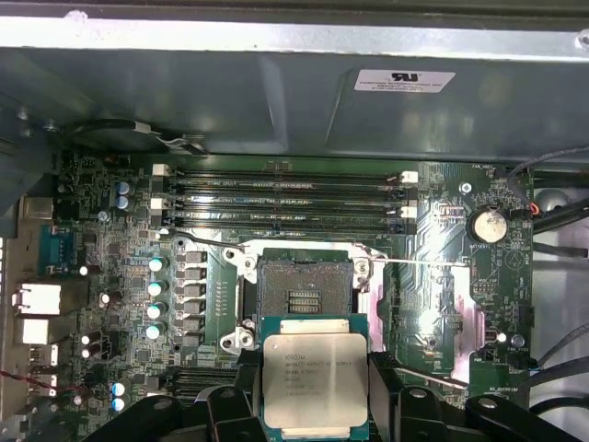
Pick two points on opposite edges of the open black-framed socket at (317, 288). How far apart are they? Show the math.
Real size ≈ 5.8 cm
Endpoints: (258, 288), (352, 288)
Apparent size = 352 - 258 = 94 px
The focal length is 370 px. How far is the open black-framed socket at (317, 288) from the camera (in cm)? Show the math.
Depth = focal length * real size / apparent size = 370 * 5.8 / 94 = 22.8 cm
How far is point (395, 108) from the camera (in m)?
0.149
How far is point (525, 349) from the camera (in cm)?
23.0
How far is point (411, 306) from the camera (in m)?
0.231
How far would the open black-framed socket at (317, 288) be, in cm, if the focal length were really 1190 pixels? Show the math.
Depth = focal length * real size / apparent size = 1190 * 5.8 / 94 = 73.4 cm
